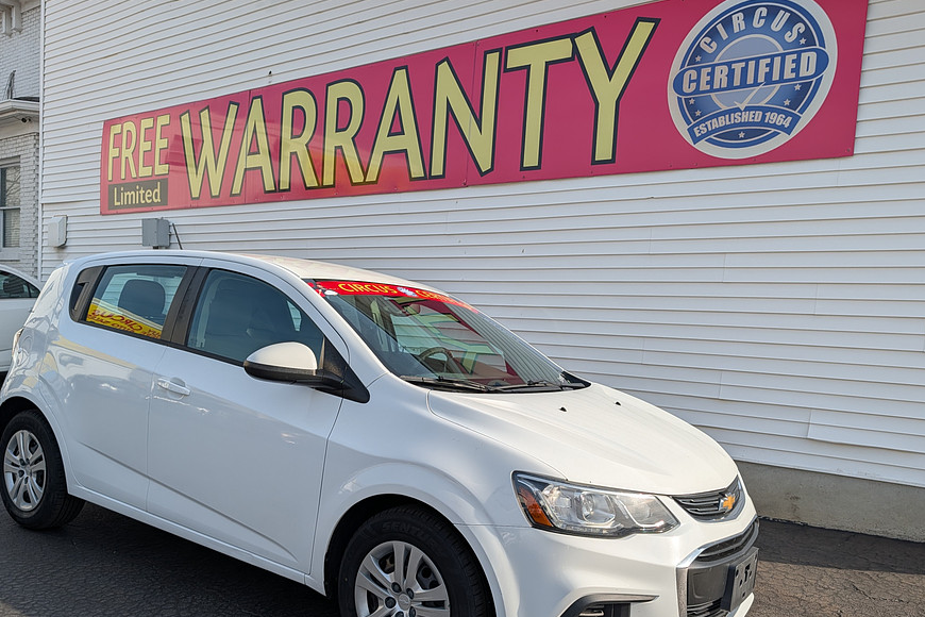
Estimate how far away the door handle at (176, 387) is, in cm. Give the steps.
Edge pixels: (157, 379), (190, 393)
Physical size ~ 15.5 cm
Size in pixels = sqrt((190 - 157)**2 + (393 - 379)**2) = 36 px
Focal length ~ 750 px
Depth = focal length * physical size / size in pixels = 750 * 15.5 / 36 = 322.9 cm
